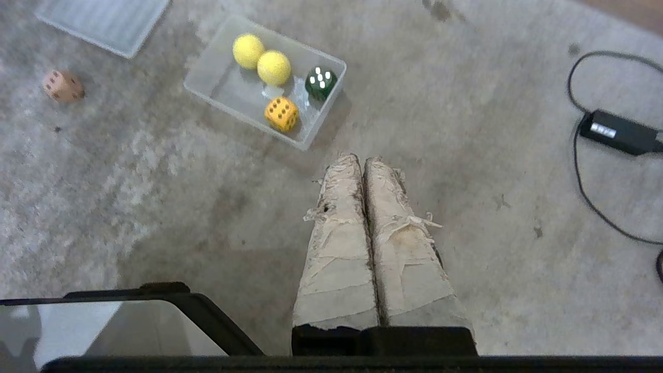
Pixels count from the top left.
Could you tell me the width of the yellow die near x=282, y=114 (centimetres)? roughly 6.7 cm
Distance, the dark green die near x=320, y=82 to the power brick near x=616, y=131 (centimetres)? I'd say 56.6 cm.
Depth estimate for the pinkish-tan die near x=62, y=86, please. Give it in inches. 26.9 in.
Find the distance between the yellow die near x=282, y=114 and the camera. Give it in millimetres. Its depth is about 635 mm.
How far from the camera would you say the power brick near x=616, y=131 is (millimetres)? 620 mm from the camera.
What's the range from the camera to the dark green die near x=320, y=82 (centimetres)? The dark green die near x=320, y=82 sits about 64.0 cm away.
